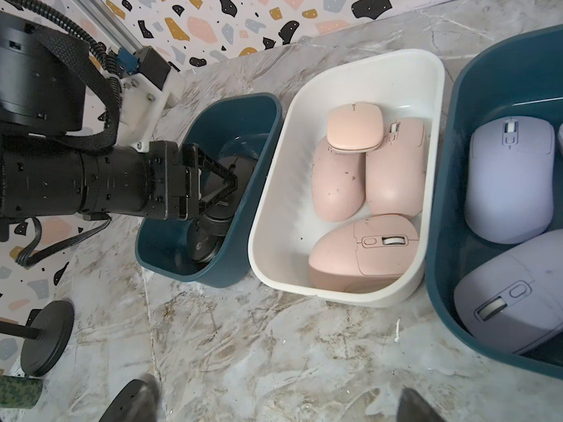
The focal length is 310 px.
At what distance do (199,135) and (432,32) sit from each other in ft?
1.087

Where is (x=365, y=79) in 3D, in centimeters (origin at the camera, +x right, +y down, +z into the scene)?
(9.3, -13.5, 35.8)

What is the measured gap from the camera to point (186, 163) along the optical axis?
0.281 metres

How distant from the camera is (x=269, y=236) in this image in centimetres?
32.4

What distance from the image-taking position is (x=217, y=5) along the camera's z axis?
0.578 m

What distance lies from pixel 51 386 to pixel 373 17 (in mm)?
719

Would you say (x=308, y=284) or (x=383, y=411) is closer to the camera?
(x=383, y=411)

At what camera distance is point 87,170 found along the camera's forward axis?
23.0 centimetres

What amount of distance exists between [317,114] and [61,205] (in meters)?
0.281

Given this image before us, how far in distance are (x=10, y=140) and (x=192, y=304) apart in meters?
0.258

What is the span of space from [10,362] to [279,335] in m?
0.612

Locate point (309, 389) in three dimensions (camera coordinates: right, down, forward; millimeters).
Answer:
(26, 153, 279)

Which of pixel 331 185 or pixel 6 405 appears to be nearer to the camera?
pixel 331 185

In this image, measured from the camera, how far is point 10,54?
0.183 m

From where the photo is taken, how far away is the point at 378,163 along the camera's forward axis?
311 mm

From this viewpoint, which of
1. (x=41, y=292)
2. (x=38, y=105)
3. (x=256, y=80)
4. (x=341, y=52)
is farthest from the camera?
(x=41, y=292)

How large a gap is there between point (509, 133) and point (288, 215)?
210 mm

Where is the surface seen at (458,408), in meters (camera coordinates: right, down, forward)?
(0.129, 0.134, 0.223)

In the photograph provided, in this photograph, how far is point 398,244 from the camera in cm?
27.0

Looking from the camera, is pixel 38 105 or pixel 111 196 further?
pixel 111 196

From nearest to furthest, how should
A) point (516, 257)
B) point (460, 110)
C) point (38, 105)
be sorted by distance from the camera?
point (38, 105)
point (516, 257)
point (460, 110)

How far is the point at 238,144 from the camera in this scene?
19.33 inches

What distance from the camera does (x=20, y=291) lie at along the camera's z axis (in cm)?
60.1
